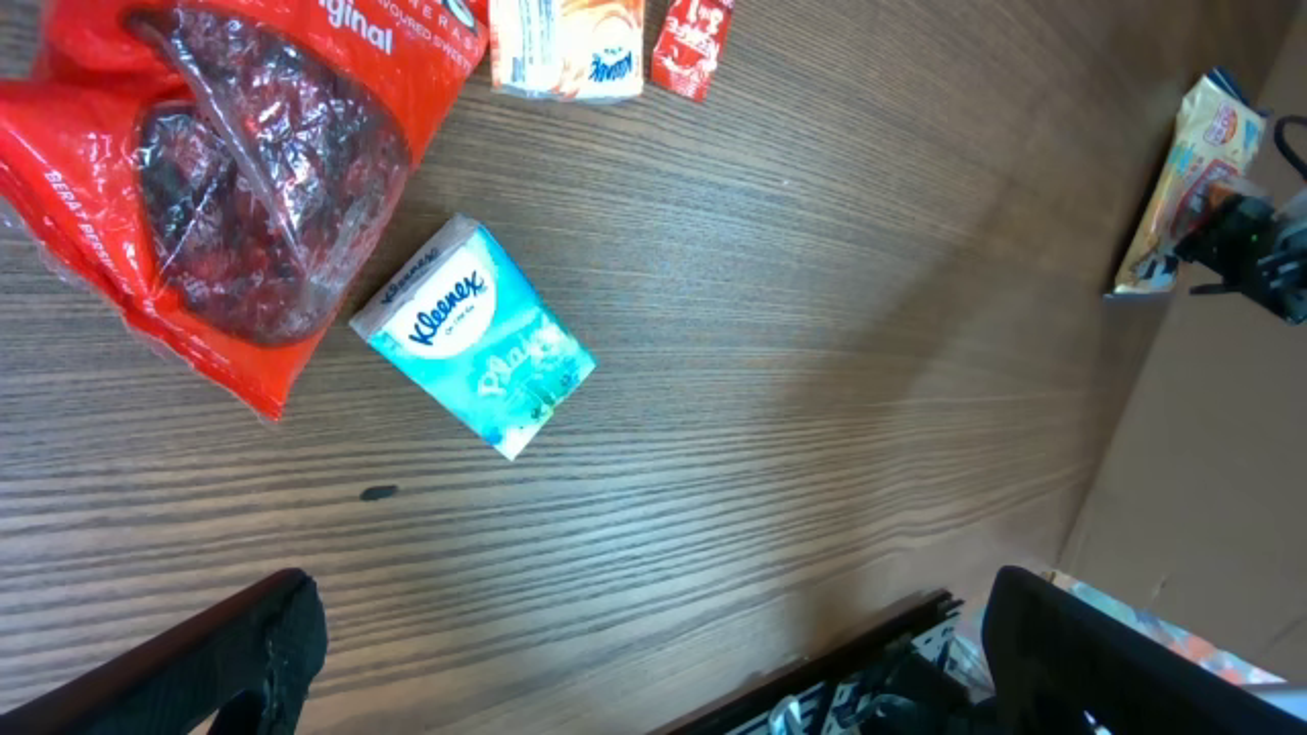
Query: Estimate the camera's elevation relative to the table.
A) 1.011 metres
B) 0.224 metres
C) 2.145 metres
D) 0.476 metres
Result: B)
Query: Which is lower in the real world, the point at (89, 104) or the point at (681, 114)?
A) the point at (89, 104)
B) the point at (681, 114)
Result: B)
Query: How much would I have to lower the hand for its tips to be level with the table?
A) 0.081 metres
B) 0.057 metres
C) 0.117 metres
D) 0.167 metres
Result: D)
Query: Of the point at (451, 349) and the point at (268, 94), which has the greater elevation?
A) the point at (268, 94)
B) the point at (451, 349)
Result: A)
